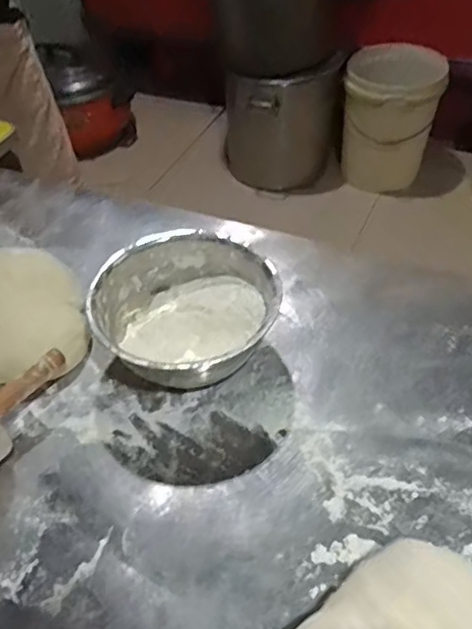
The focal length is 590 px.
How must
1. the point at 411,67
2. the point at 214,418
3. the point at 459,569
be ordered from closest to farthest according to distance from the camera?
the point at 459,569 → the point at 214,418 → the point at 411,67

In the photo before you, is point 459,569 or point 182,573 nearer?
point 459,569

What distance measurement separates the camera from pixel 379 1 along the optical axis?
148.0 centimetres

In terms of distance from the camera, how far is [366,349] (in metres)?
0.614

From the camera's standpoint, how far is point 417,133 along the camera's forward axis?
1593 millimetres

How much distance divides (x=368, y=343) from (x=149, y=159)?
146.6 centimetres

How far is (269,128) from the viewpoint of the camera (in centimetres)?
162.3

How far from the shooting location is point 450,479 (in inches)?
20.46

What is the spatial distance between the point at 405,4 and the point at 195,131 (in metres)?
0.704

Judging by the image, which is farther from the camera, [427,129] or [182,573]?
[427,129]

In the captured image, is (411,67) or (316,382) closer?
(316,382)

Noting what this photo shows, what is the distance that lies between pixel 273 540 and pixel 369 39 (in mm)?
1428

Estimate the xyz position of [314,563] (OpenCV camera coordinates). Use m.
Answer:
(0.064, 0.203, 0.472)

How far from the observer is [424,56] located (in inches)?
57.05

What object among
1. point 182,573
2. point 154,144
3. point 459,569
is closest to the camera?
point 459,569

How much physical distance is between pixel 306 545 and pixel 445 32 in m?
1.414

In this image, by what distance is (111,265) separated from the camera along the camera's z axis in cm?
60.0

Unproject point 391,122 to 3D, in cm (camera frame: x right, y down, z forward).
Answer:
(39.9, -49.2, 157.7)

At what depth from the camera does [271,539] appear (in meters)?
0.485

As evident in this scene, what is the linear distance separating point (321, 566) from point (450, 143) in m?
1.404

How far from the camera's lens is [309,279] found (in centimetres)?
67.6

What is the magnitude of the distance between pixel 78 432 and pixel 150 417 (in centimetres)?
7.0

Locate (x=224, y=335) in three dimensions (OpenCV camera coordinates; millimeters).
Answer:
(-12, 21, 598)
